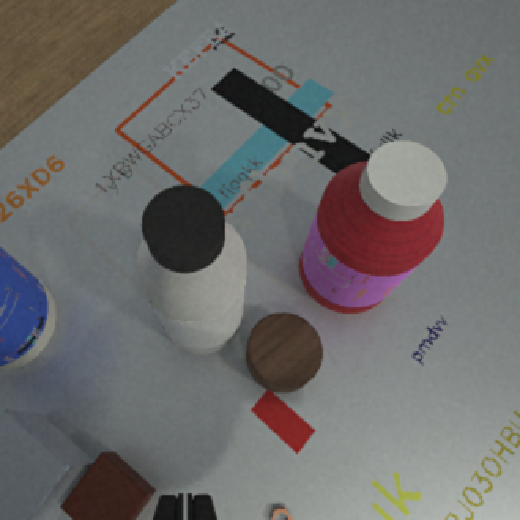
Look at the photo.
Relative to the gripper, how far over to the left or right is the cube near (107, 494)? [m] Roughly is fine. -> Left by 0.04 m.
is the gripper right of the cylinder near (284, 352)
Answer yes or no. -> No.
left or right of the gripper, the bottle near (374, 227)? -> Right.
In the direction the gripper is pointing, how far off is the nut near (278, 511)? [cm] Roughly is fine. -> Approx. 9 cm.
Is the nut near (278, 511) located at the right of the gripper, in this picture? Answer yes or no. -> Yes.
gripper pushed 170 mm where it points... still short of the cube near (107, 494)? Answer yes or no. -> No.
